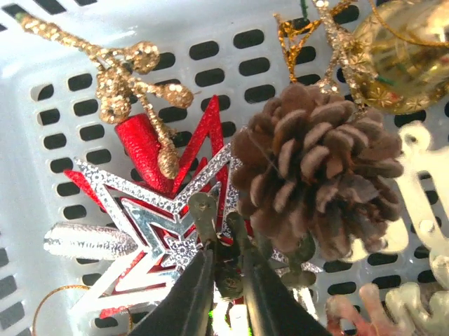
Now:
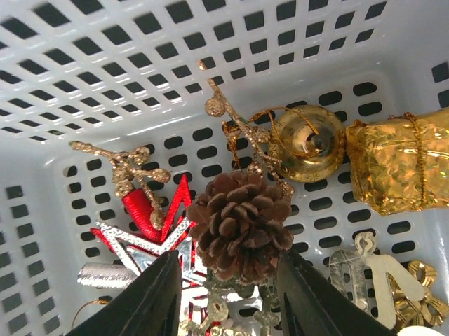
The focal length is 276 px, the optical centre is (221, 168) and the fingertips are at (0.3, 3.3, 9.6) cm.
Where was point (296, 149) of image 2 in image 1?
[424, 40]
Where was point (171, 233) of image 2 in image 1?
[189, 182]
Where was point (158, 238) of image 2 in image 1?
[168, 189]
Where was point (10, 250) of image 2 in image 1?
out of view
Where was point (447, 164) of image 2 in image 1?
out of view
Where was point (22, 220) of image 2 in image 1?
out of view
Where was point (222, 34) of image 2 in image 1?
out of view
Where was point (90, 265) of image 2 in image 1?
[63, 225]
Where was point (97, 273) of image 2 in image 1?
[75, 237]
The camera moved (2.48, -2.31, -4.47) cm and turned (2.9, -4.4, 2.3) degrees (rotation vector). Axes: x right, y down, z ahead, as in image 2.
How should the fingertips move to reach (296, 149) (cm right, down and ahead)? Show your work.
In image 1: (424, 40)
Lens distortion: small
Corrected for the turn = (424, 40) rotated by (-2.9, 4.4, -2.3) degrees = (448, 41)
Shift in x = 448 - 296 = 152 px
Pixels from centre = 448 - 221 = 227 px
Depth = (focal length · move right - pixels from centre · move ahead) / shift = (276 · 2.48 - 227 · (-4.47)) / 152 = (684.48 - (-1014.69)) / 152 = 1699.17 / 152 = 11.2 cm
Right of the camera = (x - centre x) · depth / focal length = (296 - 221) · 11.2 / 276 = 3.0 cm
Down from the camera = (y - centre y) · depth / focal length = (149 - 168) · 11.2 / 276 = -0.8 cm
From the fingertips = (right, down, depth) - fingertips = (3.0, -0.8, 11.2) - (0.3, 3.3, 9.6) = (2.7, -4.1, 1.6) cm
Between the fingers? no
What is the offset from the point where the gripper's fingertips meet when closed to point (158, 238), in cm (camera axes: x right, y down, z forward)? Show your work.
In image 1: (168, 189)
Lens distortion: small
Corrected for the turn = (168, 189) rotated by (-2.9, 4.4, -2.3) degrees = (191, 204)
Shift in y = 204 - 238 = -34 px
Pixels from centre = 204 - 168 = 36 px
Depth = (focal length · move down - pixels from centre · move ahead) / shift = (276 · (-2.31) - 36 · (-4.47)) / (-34) = (-637.56 - (-160.92)) / (-34) = -476.64 / (-34) = 14.0 cm
Right of the camera = (x - centre x) · depth / focal length = (158 - 221) · 14.0 / 276 = -3.2 cm
Down from the camera = (y - centre y) · depth / focal length = (238 - 168) · 14.0 / 276 = 3.6 cm
From the fingertips = (right, down, depth) - fingertips = (-3.2, 3.6, 14.0) - (0.3, 3.3, 9.6) = (-3.5, 0.3, 4.4) cm
Between the fingers? no
